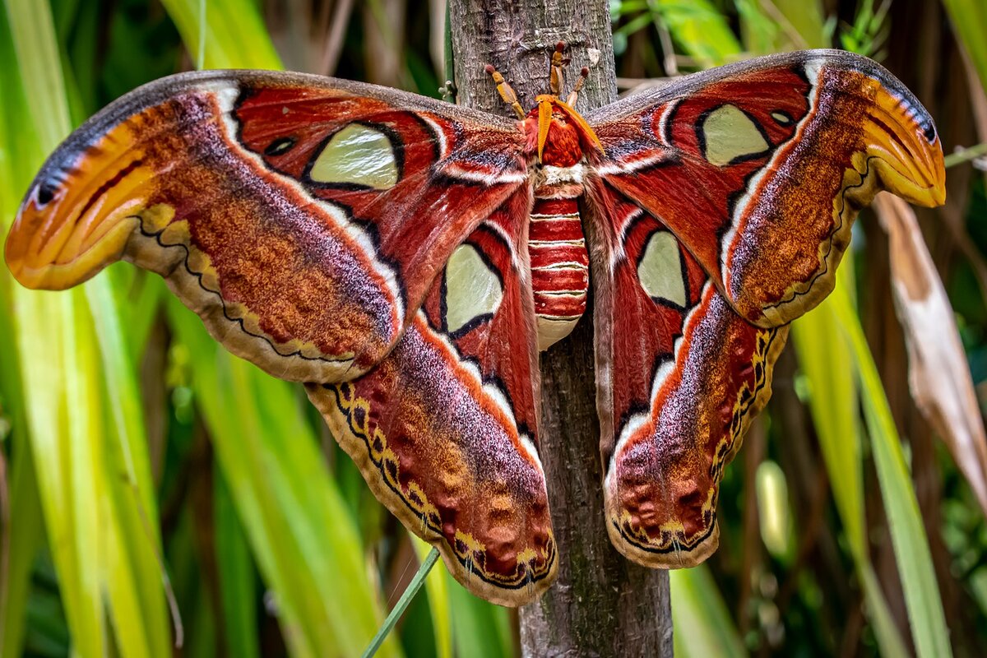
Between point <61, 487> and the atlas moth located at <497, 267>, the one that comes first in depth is the atlas moth located at <497, 267>.
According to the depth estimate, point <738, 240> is 33.9 centimetres from the camera.
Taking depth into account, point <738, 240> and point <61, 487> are 21.3 centimetres apart.
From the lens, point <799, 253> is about 33.9 centimetres away.
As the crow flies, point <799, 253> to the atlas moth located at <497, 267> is 7.7 centimetres.
